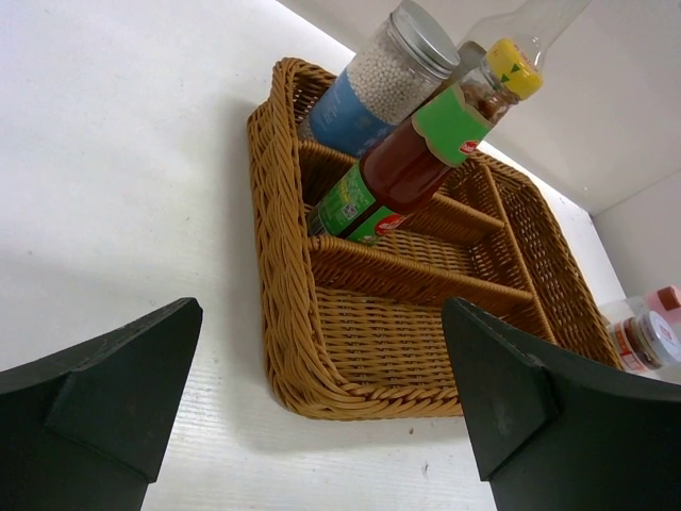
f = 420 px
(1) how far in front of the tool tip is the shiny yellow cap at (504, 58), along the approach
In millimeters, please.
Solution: ~130 mm
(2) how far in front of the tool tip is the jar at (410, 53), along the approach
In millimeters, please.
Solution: ~192 mm
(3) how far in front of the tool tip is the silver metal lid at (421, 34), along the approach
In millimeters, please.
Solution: ~197 mm
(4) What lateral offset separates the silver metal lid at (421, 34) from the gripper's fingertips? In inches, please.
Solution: Right by 2.4 in
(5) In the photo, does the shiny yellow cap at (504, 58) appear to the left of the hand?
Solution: No
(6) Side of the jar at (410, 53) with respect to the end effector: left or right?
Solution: Right
